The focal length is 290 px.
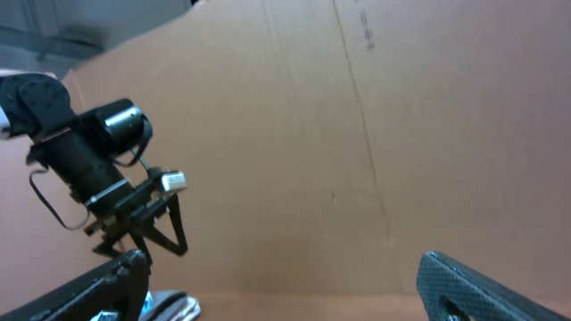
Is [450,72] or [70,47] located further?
[70,47]

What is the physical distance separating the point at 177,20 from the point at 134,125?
47.7 cm

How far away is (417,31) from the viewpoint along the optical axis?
21.16 inches

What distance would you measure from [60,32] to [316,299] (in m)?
3.115

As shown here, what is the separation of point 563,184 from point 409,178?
0.792 ft

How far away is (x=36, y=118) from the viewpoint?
322 mm

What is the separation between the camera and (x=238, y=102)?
721 millimetres

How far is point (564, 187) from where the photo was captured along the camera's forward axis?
0.488 metres

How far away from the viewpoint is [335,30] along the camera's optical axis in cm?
59.7

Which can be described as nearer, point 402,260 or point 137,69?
point 402,260

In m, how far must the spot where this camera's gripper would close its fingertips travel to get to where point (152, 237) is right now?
0.300

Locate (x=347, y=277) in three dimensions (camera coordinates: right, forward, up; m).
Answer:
(0.152, 0.679, -0.279)

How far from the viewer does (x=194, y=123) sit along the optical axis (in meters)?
0.789

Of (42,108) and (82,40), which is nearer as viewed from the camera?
(42,108)

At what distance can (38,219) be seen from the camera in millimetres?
924

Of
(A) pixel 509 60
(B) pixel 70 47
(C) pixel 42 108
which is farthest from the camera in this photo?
(B) pixel 70 47

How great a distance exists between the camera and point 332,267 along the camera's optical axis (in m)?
0.692

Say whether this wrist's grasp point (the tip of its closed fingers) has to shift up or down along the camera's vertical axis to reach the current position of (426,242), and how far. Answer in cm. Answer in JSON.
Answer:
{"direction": "down", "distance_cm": 13.8}

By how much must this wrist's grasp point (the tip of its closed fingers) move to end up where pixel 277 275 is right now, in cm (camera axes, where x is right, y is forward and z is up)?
(-1.3, 66.4, -26.9)

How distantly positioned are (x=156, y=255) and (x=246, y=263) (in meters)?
0.342

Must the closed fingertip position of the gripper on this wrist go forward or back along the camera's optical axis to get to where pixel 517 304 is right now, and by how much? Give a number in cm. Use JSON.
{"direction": "back", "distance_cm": 3.5}

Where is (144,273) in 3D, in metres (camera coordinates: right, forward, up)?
(-0.045, 0.093, -0.037)

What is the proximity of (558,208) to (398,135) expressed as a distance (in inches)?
11.42

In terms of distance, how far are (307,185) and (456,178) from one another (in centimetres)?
30.6

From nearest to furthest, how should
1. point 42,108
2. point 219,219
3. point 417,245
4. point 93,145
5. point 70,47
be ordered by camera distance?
point 42,108 < point 93,145 < point 417,245 < point 219,219 < point 70,47

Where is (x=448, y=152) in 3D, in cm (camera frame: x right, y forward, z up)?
(31.6, 55.1, 1.4)

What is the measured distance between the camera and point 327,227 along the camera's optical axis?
67.9cm
